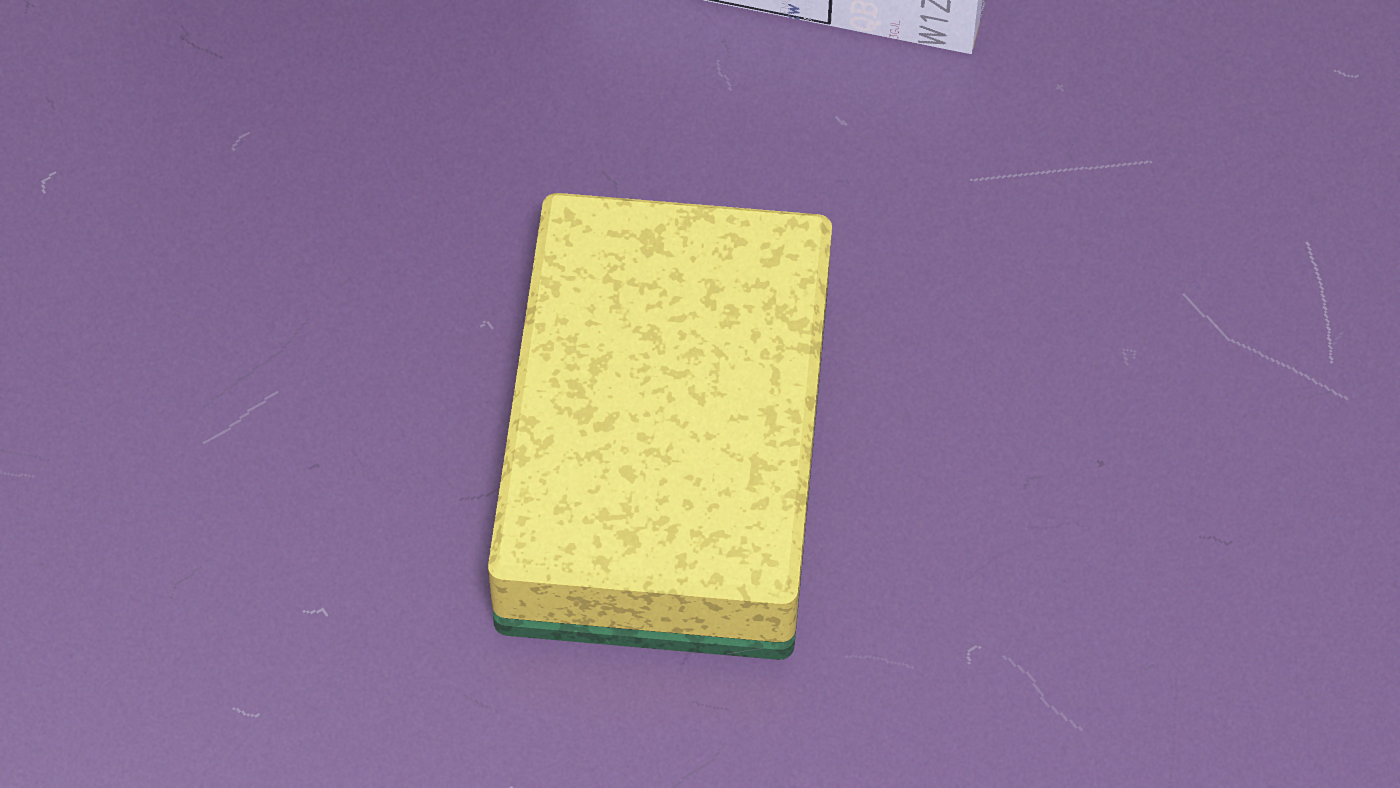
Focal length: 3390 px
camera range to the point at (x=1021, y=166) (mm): 703
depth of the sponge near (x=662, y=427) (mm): 639
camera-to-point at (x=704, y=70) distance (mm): 716
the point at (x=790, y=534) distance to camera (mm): 626
